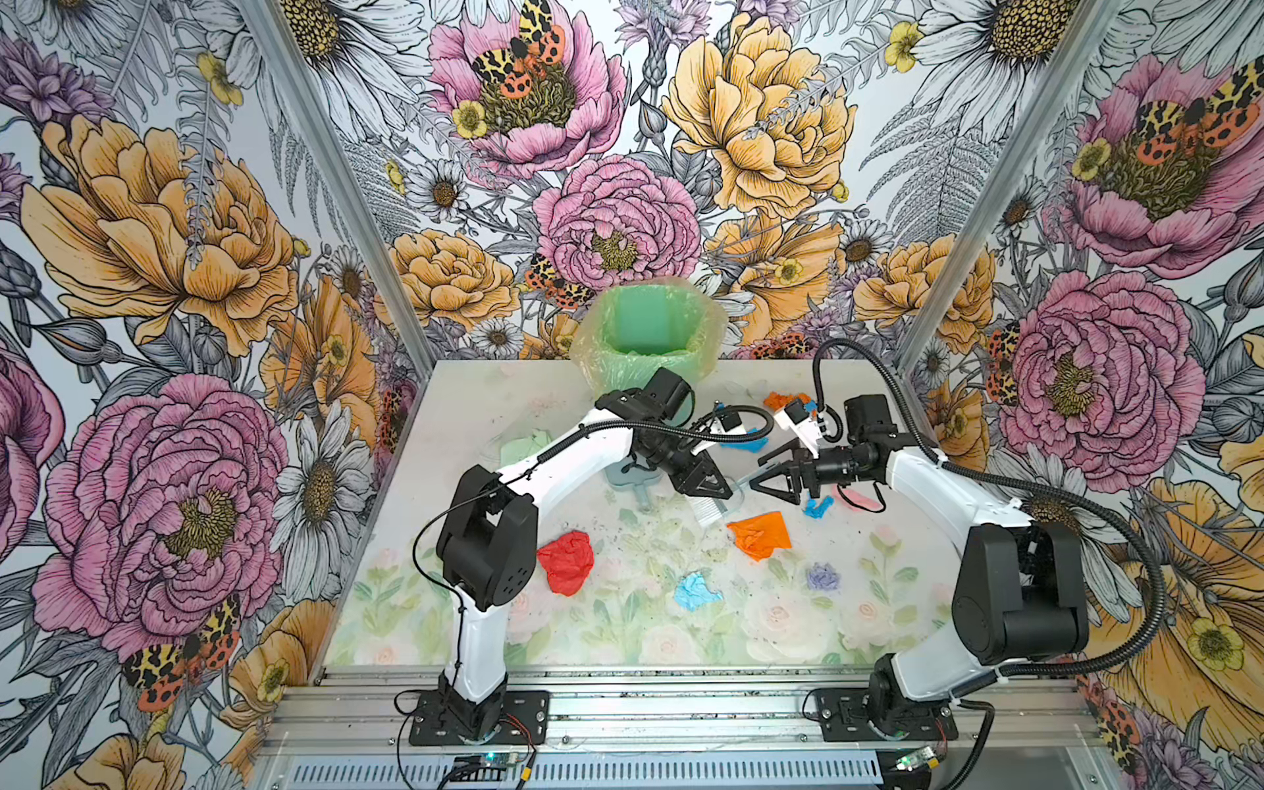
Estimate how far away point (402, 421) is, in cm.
115.7
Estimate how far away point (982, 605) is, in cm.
47.3
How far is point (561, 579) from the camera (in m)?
0.86
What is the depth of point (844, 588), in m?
0.89
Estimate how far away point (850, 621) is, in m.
0.86
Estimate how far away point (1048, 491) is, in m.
0.50
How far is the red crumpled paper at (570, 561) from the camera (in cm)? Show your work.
Real size ≈ 9.6 cm
Opposite edges: (559, 536), (580, 586)
Size in the image = sqrt((580 - 559)^2 + (586 - 536)^2) = 54 px
Focal length ≈ 500 px
Distance from the camera = focal length * real size / size in the image = 500 * 9.6 / 54 = 88.9 cm
